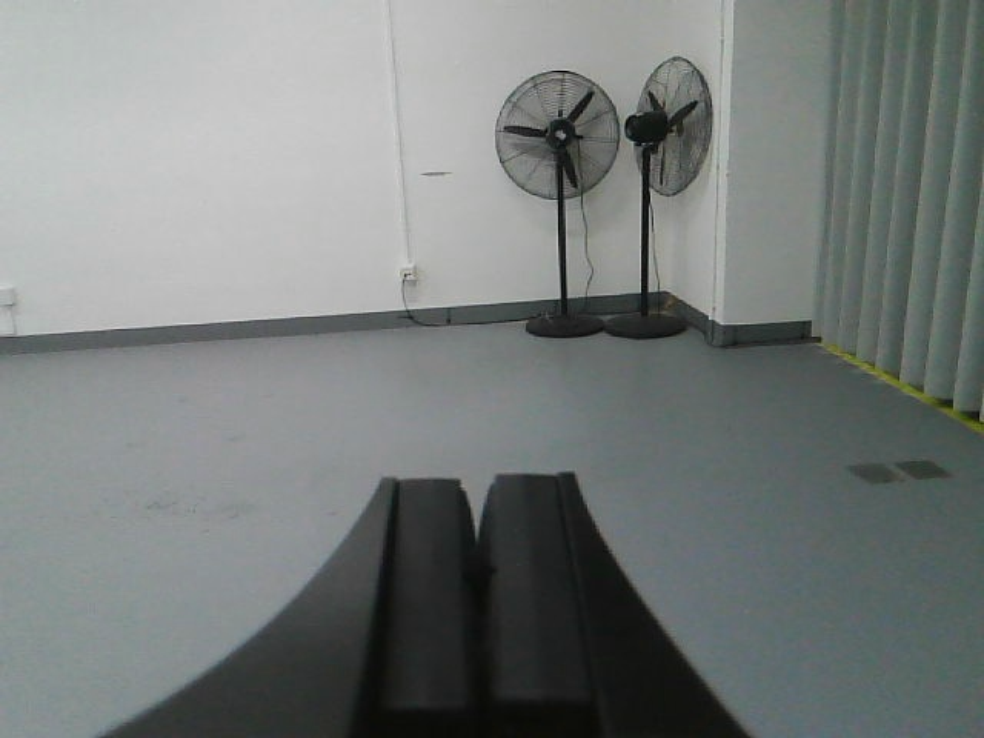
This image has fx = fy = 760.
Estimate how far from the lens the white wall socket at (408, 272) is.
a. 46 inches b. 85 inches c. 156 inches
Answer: c. 156 inches
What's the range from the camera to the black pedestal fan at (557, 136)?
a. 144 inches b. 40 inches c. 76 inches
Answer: a. 144 inches
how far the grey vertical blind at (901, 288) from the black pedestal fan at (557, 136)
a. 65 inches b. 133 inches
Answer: a. 65 inches
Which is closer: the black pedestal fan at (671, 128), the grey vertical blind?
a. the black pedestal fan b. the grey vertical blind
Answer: b. the grey vertical blind
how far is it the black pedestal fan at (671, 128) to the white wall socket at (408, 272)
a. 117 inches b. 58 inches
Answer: b. 58 inches
